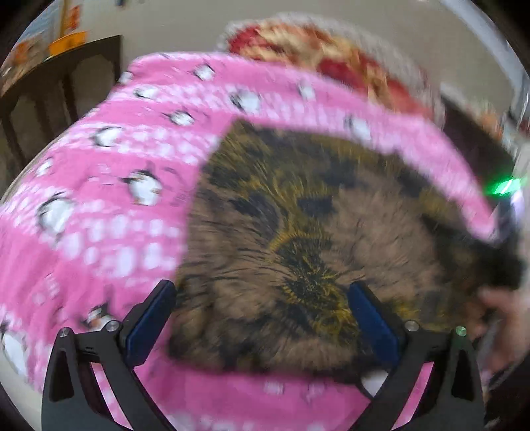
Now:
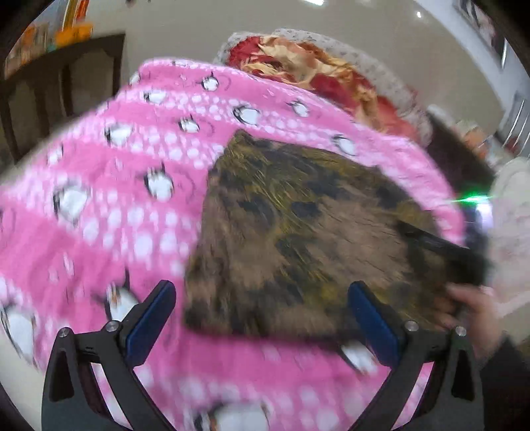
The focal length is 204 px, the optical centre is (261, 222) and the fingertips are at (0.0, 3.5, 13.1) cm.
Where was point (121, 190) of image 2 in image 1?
[105, 197]
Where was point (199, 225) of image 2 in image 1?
[186, 232]
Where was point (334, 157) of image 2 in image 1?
[347, 142]
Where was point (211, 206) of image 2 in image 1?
[198, 209]
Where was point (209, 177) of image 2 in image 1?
[201, 173]
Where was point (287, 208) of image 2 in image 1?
[294, 205]
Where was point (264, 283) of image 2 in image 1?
[262, 306]
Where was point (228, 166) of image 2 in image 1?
[222, 159]
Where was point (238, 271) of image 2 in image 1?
[229, 293]
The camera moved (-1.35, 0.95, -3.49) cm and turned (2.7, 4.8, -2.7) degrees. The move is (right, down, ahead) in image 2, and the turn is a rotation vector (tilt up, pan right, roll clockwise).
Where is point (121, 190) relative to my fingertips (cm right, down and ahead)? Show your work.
Match in image 1: (105, 197)
Lens distortion: too large to triangulate
Depth by eye ≈ 17.2 cm
Right of the camera ≈ -14.5 cm
Down from the camera ≈ -3.3 cm
Offset = (right, down, depth) − fingertips = (-14.5, -3.3, 17.2) − (0.0, 3.5, 13.1) = (-14.5, -6.8, 4.1) cm
Would closing now pinch that exact spot? no
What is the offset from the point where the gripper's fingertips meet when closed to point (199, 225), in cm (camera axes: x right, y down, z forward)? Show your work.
Match in image 1: (186, 232)
Lens distortion: small
With the camera's turn undone = (186, 232) rotated by (-2.7, -4.8, 2.7) degrees = (165, 238)
Parallax in x = 165 − 199 = -34 px
Pixels from centre = 165 − 261 = -96 px
Depth = (focal length × move right − pixels from centre × move ahead) / parallax = (204 × (-1.35) − (-96) × (-3.49)) / (-34) = (-275.4 − 335.04) / (-34) = -610.44 / (-34) = 18.0 cm
Right of the camera ≈ -5.6 cm
Down from the camera ≈ 0.3 cm
Offset = (right, down, depth) − fingertips = (-5.6, 0.3, 18.0) − (0.0, 3.5, 13.1) = (-5.6, -3.2, 4.9) cm
Would closing now pinch that exact spot? no
